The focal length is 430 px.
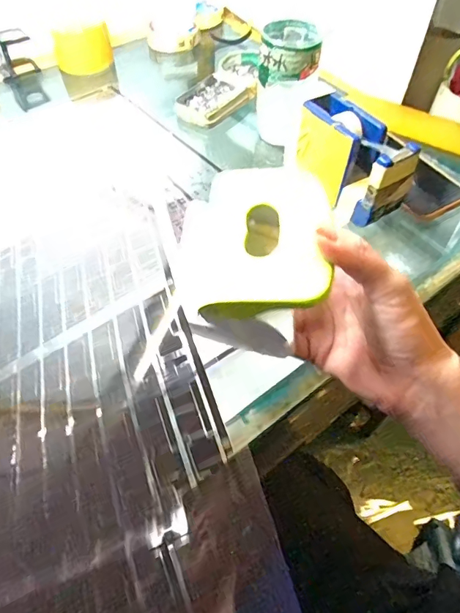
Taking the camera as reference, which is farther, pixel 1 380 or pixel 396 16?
pixel 396 16

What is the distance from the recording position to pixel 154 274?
266 mm

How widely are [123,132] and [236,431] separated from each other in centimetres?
42.3

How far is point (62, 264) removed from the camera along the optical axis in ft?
1.034

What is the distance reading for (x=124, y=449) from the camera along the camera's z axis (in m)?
0.318

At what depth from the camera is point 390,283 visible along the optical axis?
0.758 feet

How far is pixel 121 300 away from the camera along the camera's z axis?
0.879ft

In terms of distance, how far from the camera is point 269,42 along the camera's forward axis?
0.443m

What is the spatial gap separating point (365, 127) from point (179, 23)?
429 millimetres

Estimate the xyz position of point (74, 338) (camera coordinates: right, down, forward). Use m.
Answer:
(-0.098, 0.020, 0.272)

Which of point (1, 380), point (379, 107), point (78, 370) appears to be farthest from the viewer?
point (379, 107)

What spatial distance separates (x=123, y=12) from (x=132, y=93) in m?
0.114

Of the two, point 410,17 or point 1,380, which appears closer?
point 1,380

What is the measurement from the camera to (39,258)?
0.329m

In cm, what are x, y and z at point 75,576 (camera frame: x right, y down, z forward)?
(-10.0, 17.5, 28.0)

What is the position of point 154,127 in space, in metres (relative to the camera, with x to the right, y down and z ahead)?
(-0.096, -0.228, 0.549)

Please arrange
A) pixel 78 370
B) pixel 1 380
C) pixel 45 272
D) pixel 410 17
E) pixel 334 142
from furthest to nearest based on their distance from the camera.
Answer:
1. pixel 410 17
2. pixel 334 142
3. pixel 45 272
4. pixel 1 380
5. pixel 78 370

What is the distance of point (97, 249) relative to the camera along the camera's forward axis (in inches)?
12.00

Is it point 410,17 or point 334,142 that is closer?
point 334,142

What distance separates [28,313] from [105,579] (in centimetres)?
18.6

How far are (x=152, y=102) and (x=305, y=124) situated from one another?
40.7cm

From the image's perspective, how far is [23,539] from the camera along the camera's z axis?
0.276m

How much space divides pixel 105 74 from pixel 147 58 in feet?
0.270
